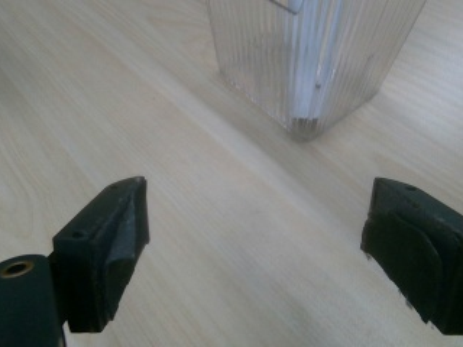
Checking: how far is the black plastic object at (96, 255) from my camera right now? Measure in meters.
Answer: 0.081 metres
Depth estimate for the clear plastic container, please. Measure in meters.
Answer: 0.158 metres
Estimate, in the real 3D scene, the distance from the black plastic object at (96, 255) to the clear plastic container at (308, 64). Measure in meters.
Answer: 0.132 metres
